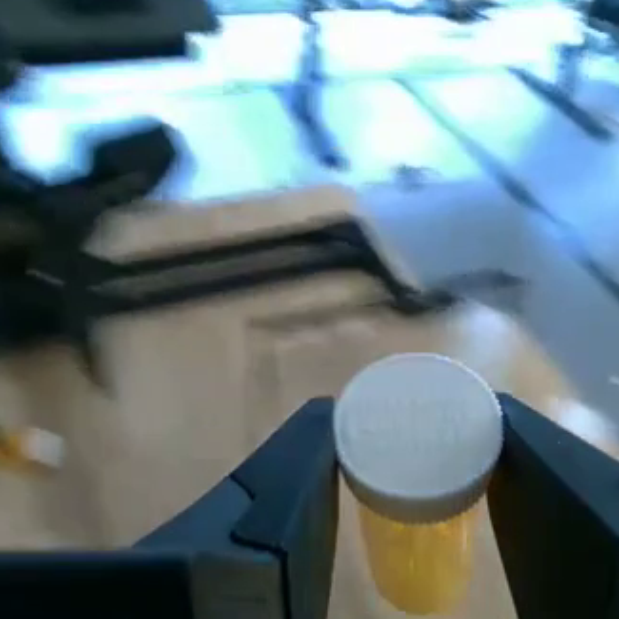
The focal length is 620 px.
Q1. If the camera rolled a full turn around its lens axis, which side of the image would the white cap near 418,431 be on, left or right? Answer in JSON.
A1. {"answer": "right"}

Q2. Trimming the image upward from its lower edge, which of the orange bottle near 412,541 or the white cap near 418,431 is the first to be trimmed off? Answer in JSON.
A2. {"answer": "the orange bottle"}

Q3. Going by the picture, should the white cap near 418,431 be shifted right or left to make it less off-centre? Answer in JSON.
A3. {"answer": "left"}

